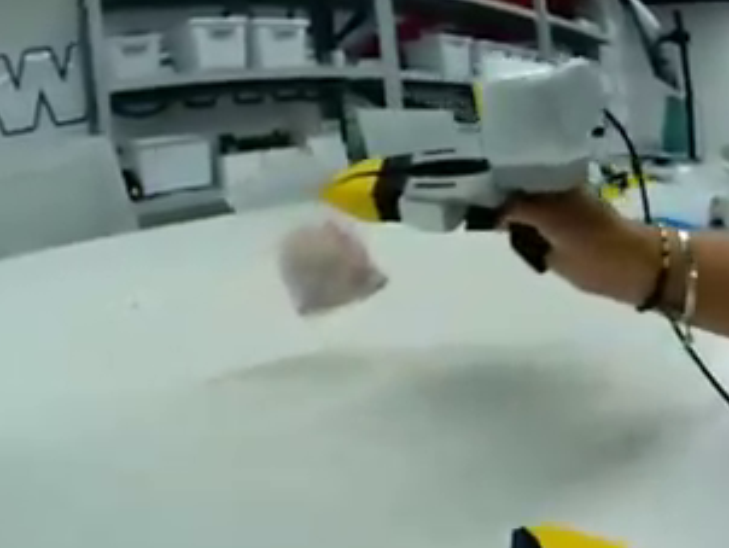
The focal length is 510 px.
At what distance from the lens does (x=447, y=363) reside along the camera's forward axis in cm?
40.2

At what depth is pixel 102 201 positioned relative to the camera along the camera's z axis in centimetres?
143.3

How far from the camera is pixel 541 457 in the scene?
0.903 feet

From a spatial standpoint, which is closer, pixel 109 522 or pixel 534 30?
pixel 109 522

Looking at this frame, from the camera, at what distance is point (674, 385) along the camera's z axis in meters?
0.347

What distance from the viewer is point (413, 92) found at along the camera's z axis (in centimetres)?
374.4

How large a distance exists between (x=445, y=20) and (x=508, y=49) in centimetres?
56.9

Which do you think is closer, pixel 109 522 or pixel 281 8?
pixel 109 522

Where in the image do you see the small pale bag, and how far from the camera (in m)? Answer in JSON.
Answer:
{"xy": [329, 264], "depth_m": 0.372}

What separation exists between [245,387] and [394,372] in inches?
4.50

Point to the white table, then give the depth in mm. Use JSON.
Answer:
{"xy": [257, 508], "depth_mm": 237}

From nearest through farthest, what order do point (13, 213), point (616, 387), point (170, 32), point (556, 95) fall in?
point (556, 95) < point (616, 387) < point (13, 213) < point (170, 32)

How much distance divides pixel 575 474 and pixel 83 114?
11.013ft

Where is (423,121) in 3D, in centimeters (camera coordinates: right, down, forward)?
(23.5, -55.7, 183.7)

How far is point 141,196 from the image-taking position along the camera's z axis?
2636mm

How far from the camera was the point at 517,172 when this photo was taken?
28.7 centimetres

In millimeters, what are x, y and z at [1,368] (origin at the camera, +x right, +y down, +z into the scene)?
(-342, 87, 393)

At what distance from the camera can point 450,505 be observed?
0.786ft

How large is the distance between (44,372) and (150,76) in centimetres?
243.2
